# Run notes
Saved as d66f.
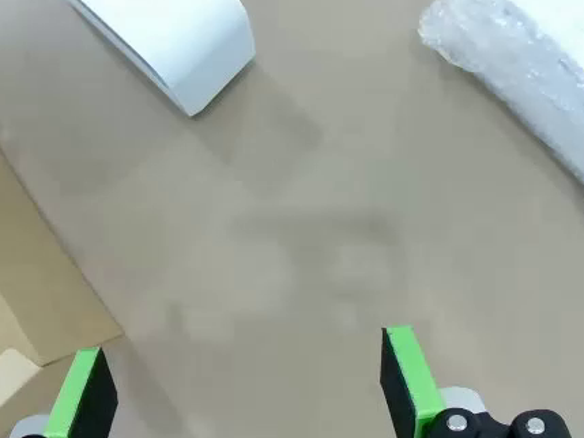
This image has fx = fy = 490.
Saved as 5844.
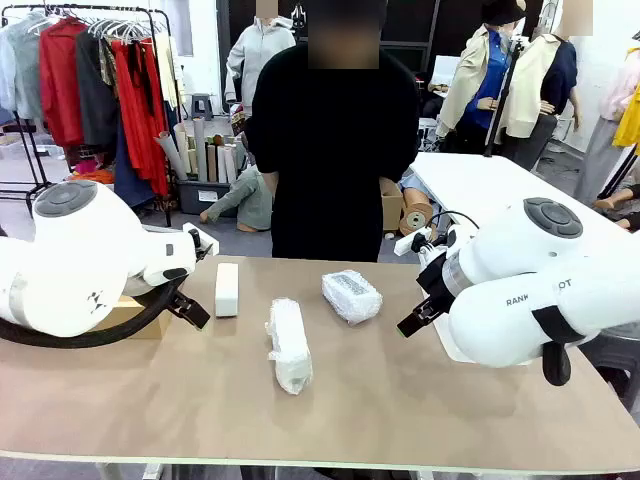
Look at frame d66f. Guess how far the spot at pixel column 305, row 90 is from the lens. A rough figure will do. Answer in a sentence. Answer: The range from the camera to the spot at pixel column 305, row 90 is 25cm.
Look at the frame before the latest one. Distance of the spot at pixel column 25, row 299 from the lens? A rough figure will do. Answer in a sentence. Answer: The distance between the camera and the spot at pixel column 25, row 299 comes out to 18cm.
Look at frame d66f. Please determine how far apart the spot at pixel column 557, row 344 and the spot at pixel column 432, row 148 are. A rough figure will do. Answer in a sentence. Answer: The estimated distance from the spot at pixel column 432, row 148 to the spot at pixel column 557, row 344 is 13cm.
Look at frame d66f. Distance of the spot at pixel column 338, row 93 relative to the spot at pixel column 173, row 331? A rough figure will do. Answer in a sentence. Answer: As the crow flies, the spot at pixel column 173, row 331 to the spot at pixel column 338, row 93 is 15cm.
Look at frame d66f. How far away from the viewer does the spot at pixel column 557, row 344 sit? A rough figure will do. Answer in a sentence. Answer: The spot at pixel column 557, row 344 has a depth from the camera of 24cm.
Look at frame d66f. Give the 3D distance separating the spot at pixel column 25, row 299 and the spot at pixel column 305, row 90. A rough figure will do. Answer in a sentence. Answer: The segment joining the spot at pixel column 25, row 299 and the spot at pixel column 305, row 90 has a length of 17cm.
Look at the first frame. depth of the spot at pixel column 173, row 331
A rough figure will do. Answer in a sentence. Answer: The range from the camera to the spot at pixel column 173, row 331 is 25cm.
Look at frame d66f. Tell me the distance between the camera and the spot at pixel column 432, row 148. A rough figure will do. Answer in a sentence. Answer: Along the camera's viewing axis, the spot at pixel column 432, row 148 is 25cm out.
